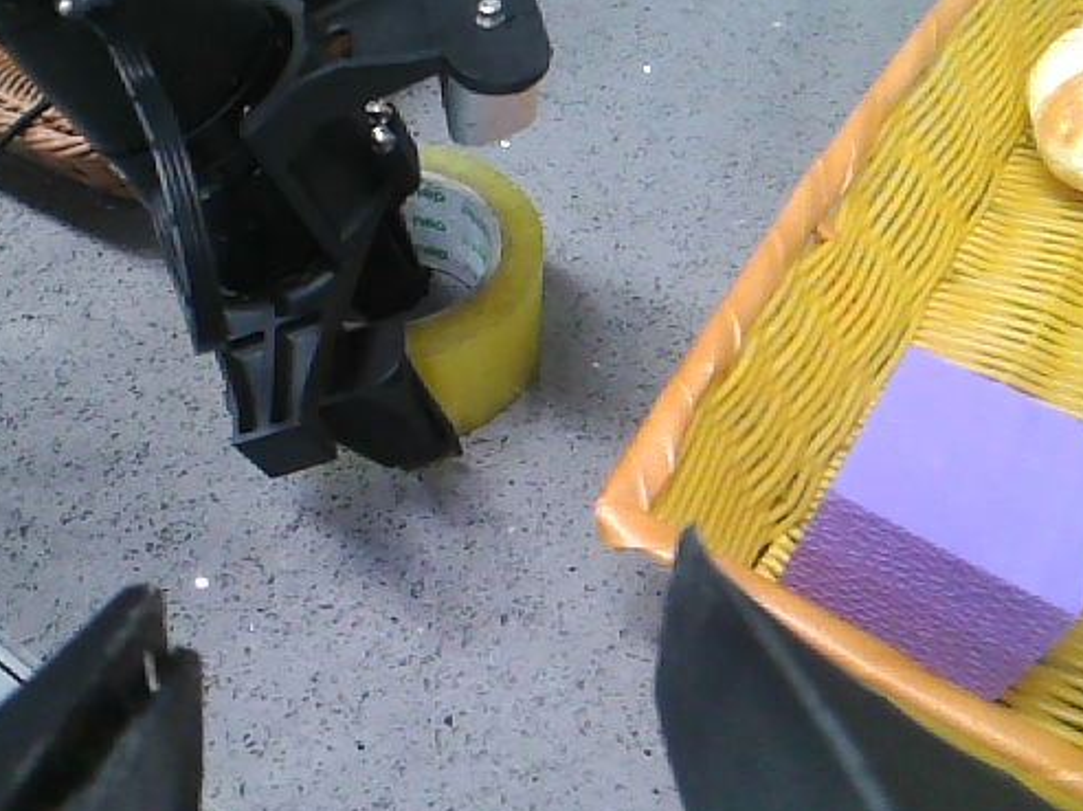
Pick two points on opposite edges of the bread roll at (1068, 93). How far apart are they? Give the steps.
True span ≈ 5.9 cm
Edge pixels: (1068, 31), (1068, 183)
Span in pixels = 183 - 31 = 152 px
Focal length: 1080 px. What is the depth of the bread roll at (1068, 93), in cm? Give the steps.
Distance from the camera = focal length × true span / span in pixels = 1080 × 5.9 / 152 = 41.9 cm
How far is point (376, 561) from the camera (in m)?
0.350
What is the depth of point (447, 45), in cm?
24.6
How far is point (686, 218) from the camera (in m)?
0.444
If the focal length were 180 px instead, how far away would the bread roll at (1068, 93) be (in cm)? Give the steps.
Distance from the camera = focal length × true span / span in pixels = 180 × 5.9 / 152 = 7.0 cm
